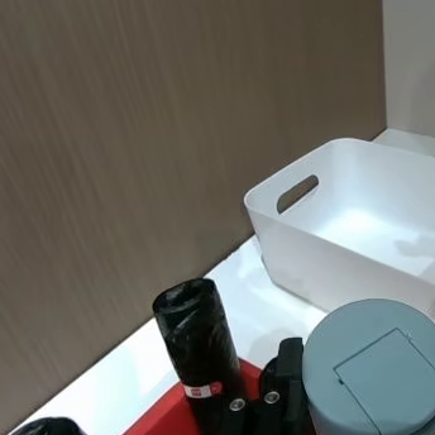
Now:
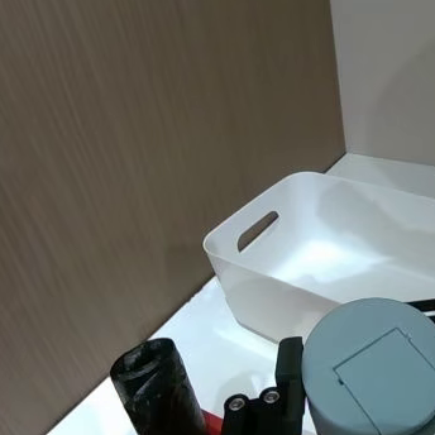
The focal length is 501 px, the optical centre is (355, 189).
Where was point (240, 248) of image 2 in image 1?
[280, 210]
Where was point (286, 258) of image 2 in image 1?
[325, 222]
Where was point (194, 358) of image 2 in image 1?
[229, 312]
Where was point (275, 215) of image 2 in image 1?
[315, 179]
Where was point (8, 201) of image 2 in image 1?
[62, 140]
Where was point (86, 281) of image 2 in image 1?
[130, 227]
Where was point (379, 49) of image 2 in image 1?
[429, 22]
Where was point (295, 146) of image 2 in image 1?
[337, 115]
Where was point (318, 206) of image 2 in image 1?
[358, 174]
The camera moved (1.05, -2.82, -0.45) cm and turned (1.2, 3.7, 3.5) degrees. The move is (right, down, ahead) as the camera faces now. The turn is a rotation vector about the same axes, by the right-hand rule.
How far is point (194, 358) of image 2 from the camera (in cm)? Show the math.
Match in image 1: (229, 312)
Lens distortion: small
Without the rotation = (229, 312) rotated by (-1.2, -3.7, -3.5) degrees = (202, 334)
Parallax in y = 334 - 358 = -24 px
Pixels from centre = 334 - 189 = 145 px
Depth = (focal length * move down - pixels from centre * move ahead) / parallax = (501 * (-2.82) - 145 * (-0.45)) / (-24) = (-1412.82 - (-65.25)) / (-24) = -1347.57 / (-24) = 56.1 cm
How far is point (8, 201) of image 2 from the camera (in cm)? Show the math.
Match in image 1: (62, 140)
Lens distortion: too large to triangulate
Depth ~ 43.0 cm
